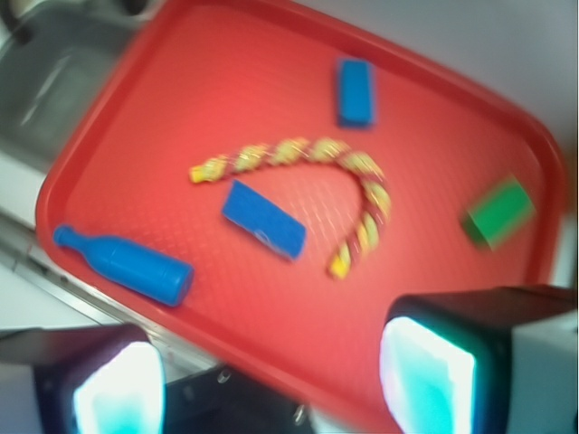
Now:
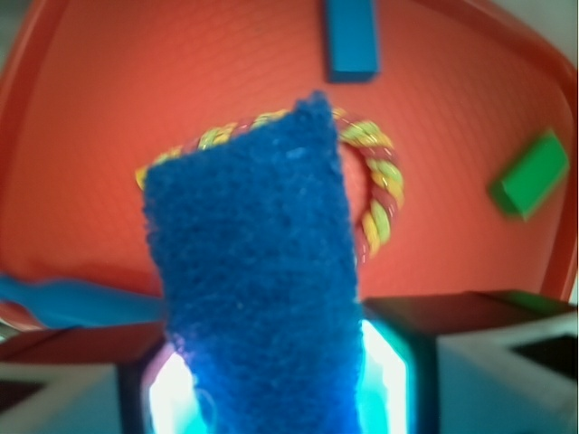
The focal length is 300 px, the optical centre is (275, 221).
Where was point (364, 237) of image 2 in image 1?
[357, 240]
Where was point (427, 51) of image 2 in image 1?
[414, 114]
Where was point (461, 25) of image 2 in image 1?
[443, 98]
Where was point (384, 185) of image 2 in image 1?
[376, 203]
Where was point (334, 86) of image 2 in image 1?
[341, 129]
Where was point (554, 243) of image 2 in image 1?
[521, 273]
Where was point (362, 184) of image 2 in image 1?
[357, 201]
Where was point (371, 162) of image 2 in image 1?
[365, 183]
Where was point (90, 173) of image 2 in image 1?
[154, 166]
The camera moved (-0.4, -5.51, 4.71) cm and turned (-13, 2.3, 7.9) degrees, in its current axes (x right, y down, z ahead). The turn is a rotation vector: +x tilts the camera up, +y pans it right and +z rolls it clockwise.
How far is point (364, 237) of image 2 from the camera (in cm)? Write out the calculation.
Match in image 1: (357, 240)
Lens distortion: small
With the camera's turn undone = (357, 240) rotated by (13, -2.3, -7.9) degrees = (342, 161)
Shift in y = 161 - 237 = -76 px
Pixels from centre = 161 - 221 = -60 px
Depth = (focal length * move down - pixels from centre * move ahead) / shift = (300 * (-5.51) - (-60) * 4.71) / (-76) = (-1653 - (-282.6)) / (-76) = -1370.4 / (-76) = 18.0 cm
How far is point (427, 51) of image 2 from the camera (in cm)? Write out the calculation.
Match in image 1: (414, 114)
Lens distortion: too large to triangulate
Estimated depth ≈ 18.5 cm
